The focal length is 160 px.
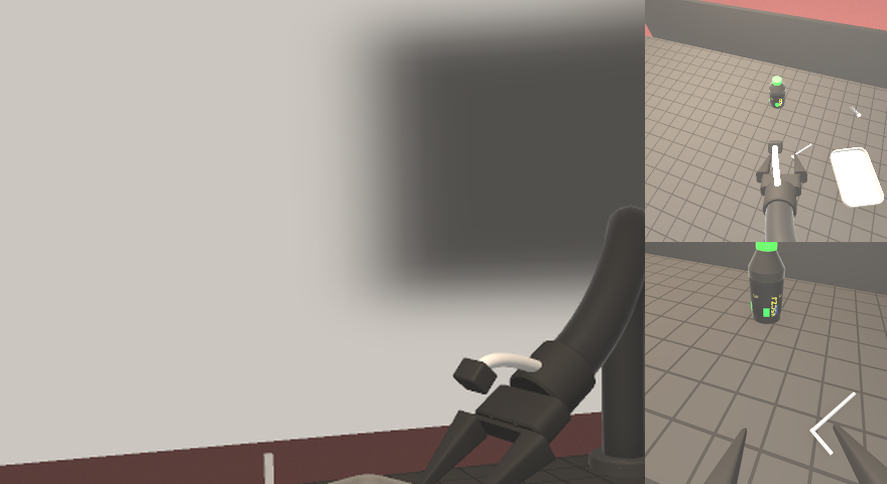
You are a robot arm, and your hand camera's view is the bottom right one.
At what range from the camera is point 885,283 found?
468mm

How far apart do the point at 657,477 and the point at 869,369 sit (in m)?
0.269

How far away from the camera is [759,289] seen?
0.238 metres

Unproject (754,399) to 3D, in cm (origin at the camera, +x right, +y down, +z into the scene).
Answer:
(-1.2, 4.4, 18.7)

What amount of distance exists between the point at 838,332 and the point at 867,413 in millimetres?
150

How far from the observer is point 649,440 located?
0.161 meters

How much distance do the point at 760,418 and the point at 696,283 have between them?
365 millimetres

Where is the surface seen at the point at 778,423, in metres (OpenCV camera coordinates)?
(0.013, 0.066, 0.168)

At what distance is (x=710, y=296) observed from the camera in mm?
348

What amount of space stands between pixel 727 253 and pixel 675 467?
661 millimetres

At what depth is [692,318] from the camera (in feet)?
0.969

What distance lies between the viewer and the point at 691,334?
0.266 m

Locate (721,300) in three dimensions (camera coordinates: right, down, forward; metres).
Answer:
(-0.093, -0.132, 0.337)

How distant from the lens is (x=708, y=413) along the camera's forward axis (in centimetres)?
17.8

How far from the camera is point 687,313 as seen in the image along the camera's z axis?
30.5cm

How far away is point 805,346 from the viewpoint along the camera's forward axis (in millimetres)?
246

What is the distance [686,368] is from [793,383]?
0.478 ft
